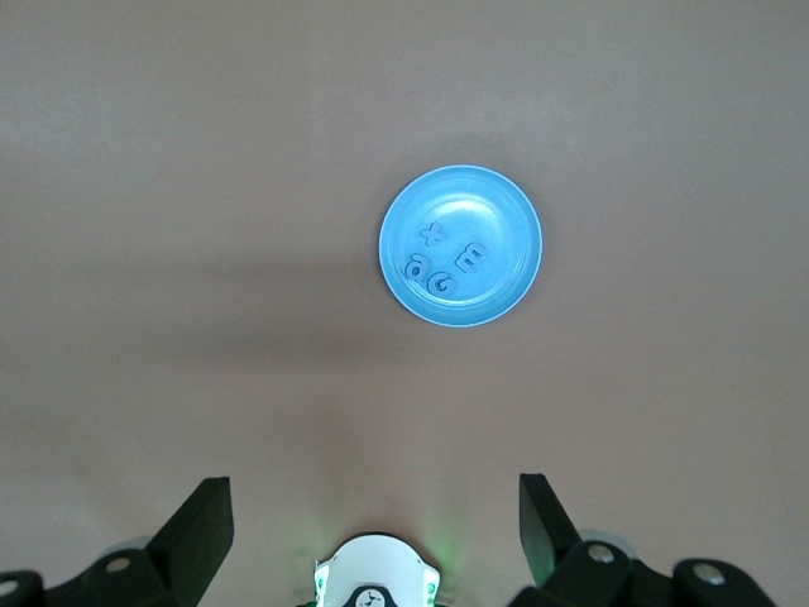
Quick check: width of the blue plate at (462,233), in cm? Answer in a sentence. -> That'd be about 19.6 cm.
